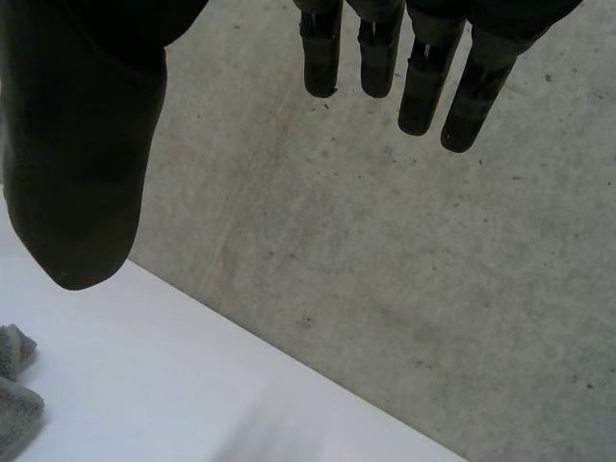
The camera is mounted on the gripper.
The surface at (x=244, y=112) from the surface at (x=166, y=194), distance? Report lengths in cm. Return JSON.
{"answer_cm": 22.1}
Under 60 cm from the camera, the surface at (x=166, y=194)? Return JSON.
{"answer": false}
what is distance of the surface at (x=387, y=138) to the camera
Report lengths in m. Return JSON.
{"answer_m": 0.620}
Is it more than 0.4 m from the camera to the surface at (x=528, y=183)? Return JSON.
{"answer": true}
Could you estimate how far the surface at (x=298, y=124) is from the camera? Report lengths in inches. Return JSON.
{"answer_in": 25.8}
